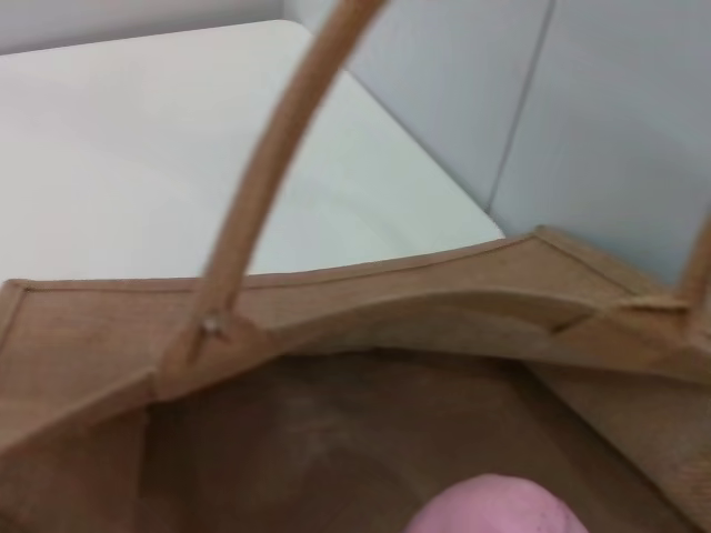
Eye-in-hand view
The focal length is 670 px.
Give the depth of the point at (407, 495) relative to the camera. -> The point at (407, 495) sits about 13.5in away.
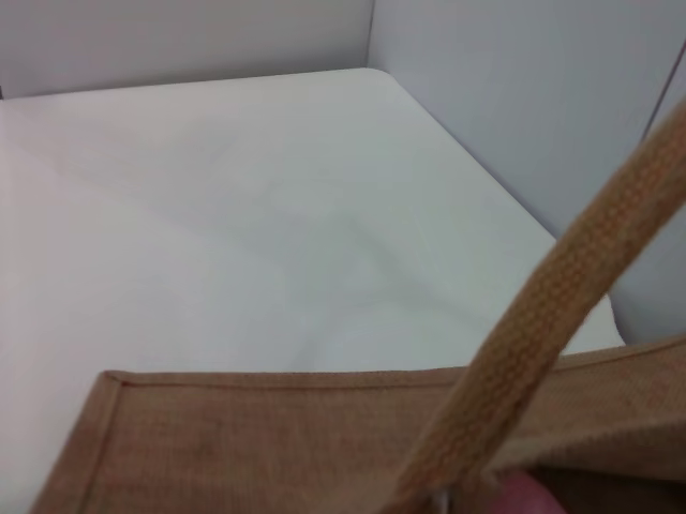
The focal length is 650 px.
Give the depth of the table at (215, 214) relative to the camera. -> The table at (215, 214) sits about 19.8in away.
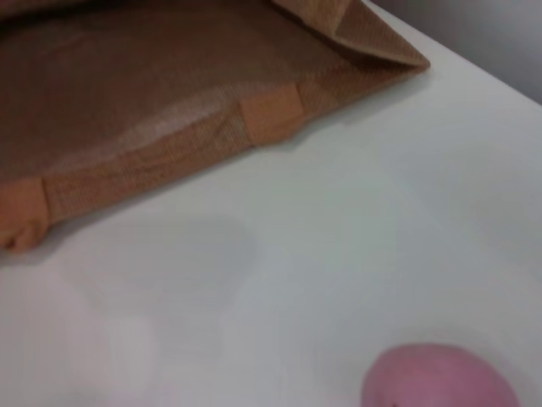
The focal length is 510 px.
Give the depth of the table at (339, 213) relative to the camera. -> The table at (339, 213) sits about 11.4in away.
